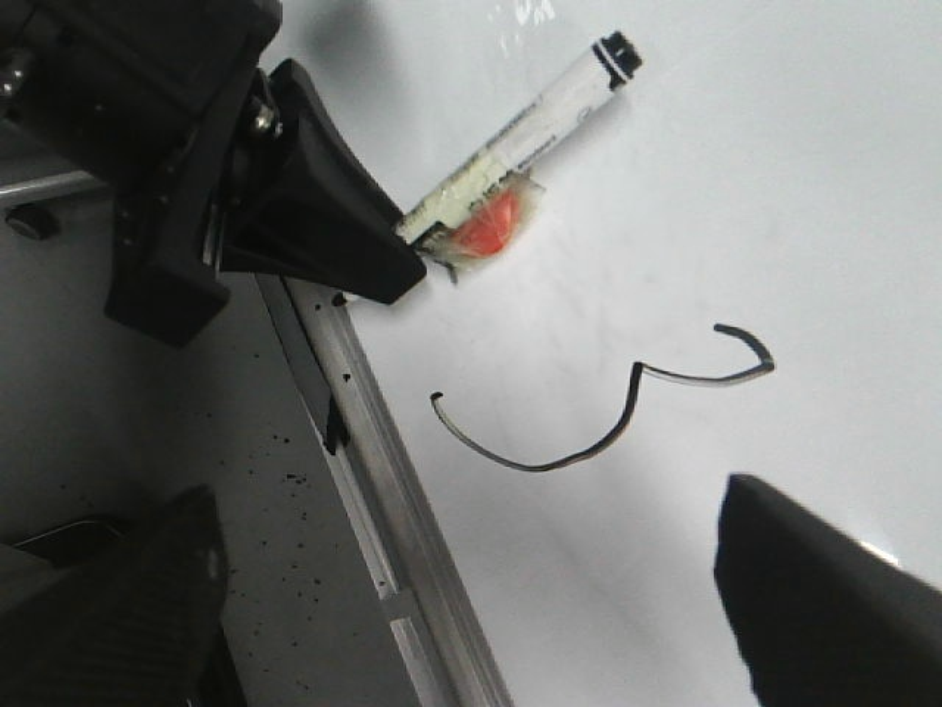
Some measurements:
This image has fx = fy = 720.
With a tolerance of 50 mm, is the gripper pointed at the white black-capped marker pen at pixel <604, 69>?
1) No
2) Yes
1) No
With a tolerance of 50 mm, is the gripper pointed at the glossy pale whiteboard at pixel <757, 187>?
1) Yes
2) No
2) No
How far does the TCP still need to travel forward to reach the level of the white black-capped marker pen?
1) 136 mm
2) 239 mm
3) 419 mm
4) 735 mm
1) 136 mm
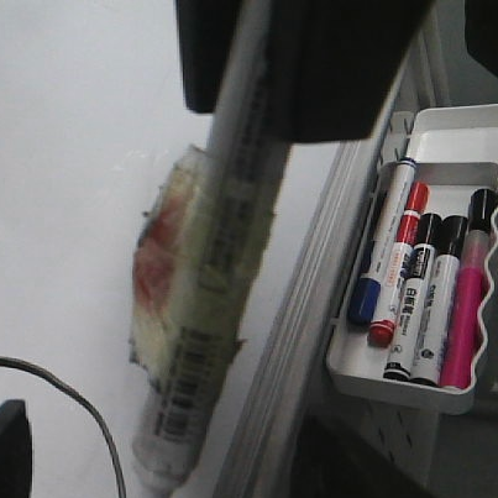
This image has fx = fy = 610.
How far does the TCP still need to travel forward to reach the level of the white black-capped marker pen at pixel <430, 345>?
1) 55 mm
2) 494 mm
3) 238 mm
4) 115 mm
3) 238 mm
